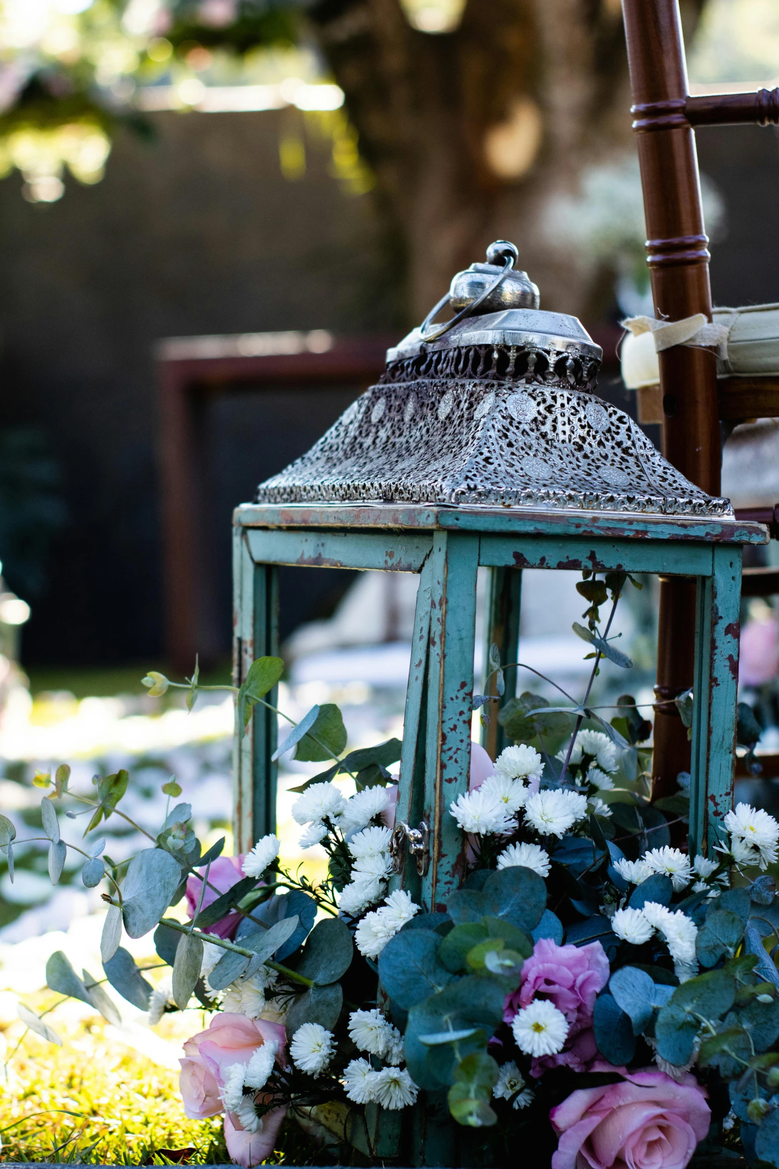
* **the distressed teal wooden frame span across:** 0.207 meters
* **the pink rose near [221, 1057] span across:** 0.061 meters
* **the lantern corner post near [450, 706] width across:** 0.021 meters
* **the silver filigree metalwork size along longest axis:** 0.264 meters
